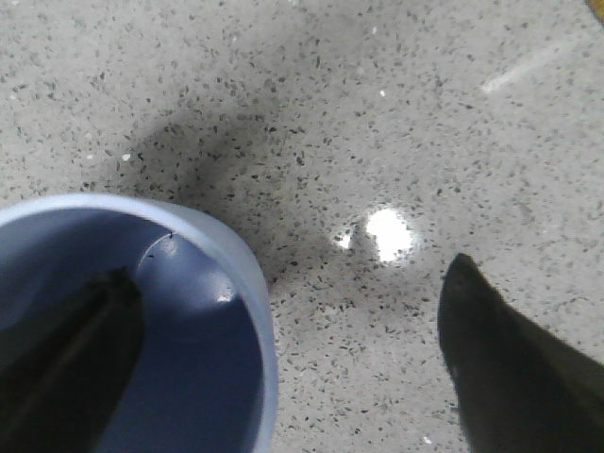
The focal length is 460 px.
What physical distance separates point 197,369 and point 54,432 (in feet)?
0.340

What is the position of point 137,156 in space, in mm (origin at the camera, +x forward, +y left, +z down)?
(198, 70, -21)

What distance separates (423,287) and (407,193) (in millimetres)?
41

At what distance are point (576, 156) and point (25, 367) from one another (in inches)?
8.26

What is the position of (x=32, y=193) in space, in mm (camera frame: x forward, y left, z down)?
(197, 114, -5)

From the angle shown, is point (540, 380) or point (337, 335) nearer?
point (540, 380)

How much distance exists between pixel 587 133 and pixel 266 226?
0.143 meters

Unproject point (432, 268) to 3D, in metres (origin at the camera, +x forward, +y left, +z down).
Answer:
(0.200, -0.056, 0.027)

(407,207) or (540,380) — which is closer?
(540,380)

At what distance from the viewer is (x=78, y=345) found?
0.079 meters

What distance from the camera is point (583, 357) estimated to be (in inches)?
2.86

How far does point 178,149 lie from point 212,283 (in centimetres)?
5.9

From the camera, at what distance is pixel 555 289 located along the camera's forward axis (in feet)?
0.660

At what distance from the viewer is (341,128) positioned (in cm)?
19.8

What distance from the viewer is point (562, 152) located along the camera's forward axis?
199 mm

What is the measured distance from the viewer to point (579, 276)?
0.661 ft

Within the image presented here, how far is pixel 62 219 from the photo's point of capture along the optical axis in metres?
0.110

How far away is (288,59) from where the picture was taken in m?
0.198

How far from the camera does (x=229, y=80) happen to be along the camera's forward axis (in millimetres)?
198

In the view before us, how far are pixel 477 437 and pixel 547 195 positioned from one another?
13.9cm
